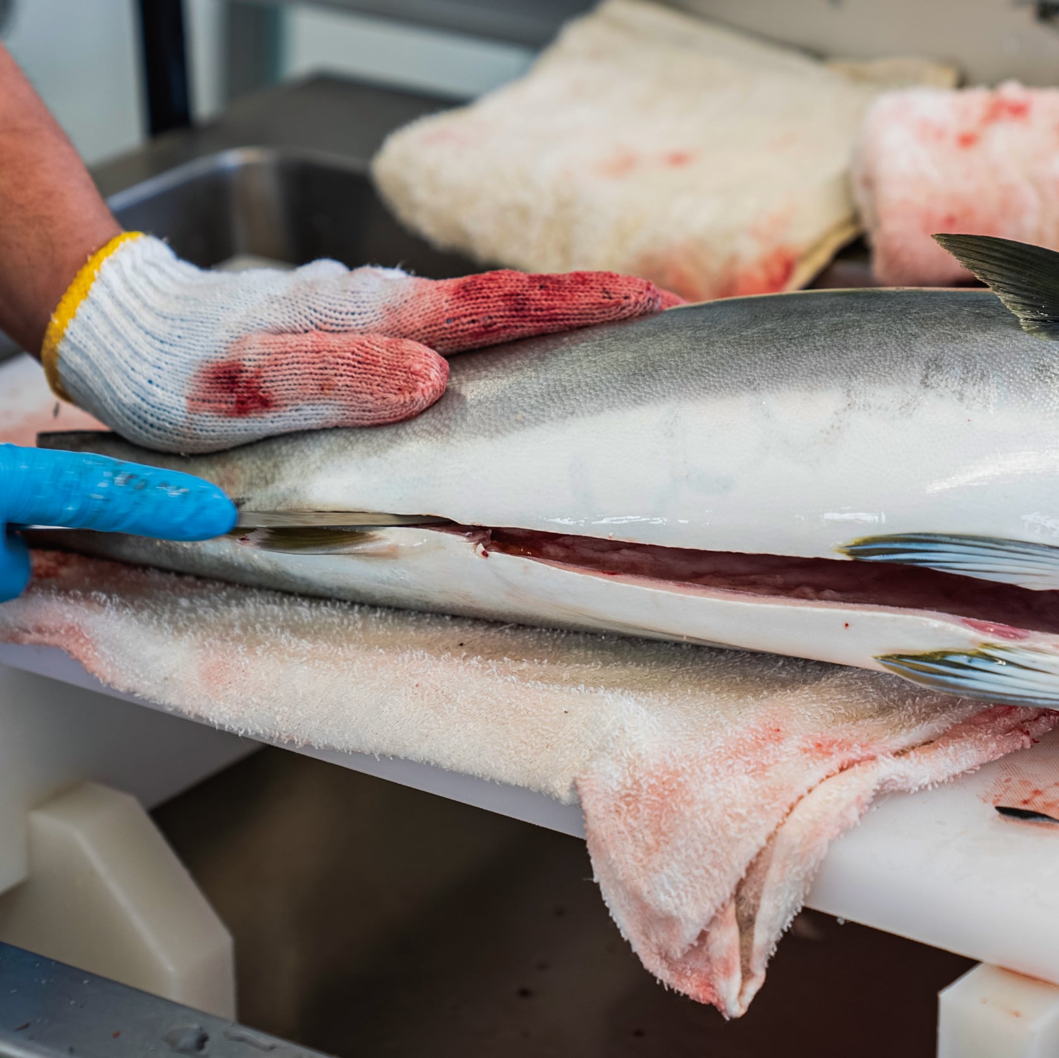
Along its longest axis, how long is the white cotton work glove at (290, 339)? 8.2 inches
Distance of the white cotton work glove at (290, 339) from the lens? 24.2 inches
